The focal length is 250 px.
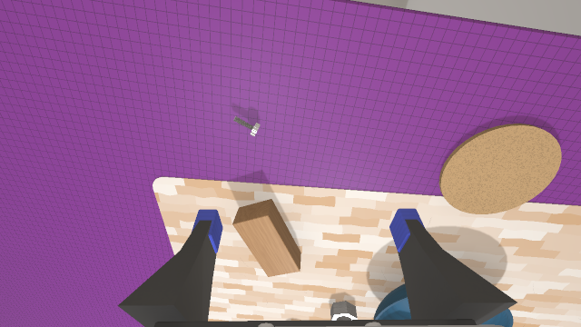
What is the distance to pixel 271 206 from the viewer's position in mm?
259

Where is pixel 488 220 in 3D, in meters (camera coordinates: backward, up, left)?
(-0.256, -0.058, -0.203)

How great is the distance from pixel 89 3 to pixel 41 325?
60.6cm

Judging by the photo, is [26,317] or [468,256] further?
[26,317]

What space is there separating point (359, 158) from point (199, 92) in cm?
15.4

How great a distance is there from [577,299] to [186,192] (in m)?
0.484

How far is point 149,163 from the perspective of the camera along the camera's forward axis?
0.844ft

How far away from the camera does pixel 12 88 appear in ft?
0.745

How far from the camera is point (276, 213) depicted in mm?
265

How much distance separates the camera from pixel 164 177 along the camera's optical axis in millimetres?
264

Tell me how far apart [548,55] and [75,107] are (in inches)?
15.24

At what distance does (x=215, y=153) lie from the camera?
244 millimetres

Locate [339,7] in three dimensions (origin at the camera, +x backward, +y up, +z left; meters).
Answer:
(-0.174, 0.108, -0.034)

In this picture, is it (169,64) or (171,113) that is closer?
(169,64)

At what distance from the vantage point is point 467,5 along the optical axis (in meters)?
0.912

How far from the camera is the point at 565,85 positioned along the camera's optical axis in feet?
0.613

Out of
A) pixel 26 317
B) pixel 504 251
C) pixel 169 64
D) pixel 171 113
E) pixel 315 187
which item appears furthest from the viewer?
pixel 26 317
